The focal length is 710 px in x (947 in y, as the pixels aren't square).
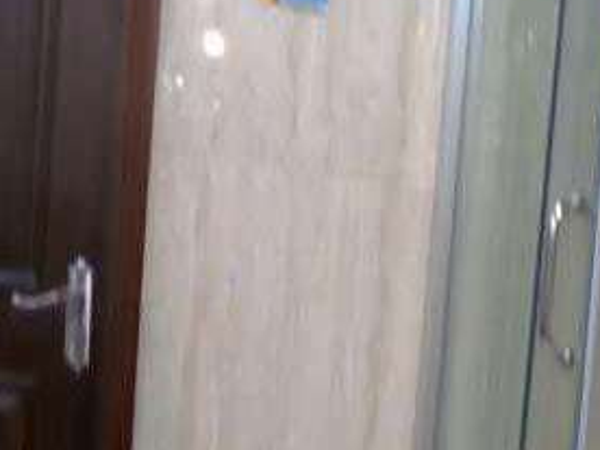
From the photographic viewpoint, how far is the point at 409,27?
4.151 feet

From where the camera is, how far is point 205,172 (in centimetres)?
122.1

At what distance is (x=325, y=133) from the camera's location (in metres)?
1.244

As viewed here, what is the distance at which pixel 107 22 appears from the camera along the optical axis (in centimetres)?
130.2

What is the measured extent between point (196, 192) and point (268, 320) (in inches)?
7.96

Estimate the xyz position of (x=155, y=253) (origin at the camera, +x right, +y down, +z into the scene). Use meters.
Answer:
(-0.237, 0.037, 1.207)

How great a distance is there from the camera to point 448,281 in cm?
122.5

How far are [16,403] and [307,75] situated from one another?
672 mm

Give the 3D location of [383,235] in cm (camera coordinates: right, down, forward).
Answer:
(15.2, 1.5, 124.9)

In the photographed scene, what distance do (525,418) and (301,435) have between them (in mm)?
461

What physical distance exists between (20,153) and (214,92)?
35.3cm

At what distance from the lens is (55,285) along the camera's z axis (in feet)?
4.207

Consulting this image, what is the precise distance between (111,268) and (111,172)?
0.117 m

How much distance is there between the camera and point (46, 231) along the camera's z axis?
4.212ft

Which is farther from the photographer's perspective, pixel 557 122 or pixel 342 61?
pixel 342 61

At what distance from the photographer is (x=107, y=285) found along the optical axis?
118.0 centimetres

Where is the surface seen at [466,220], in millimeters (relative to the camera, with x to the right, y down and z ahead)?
(295, -6, 1228)

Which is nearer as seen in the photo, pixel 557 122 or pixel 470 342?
pixel 557 122

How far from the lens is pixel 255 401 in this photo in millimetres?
1218

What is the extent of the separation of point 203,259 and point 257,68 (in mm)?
260
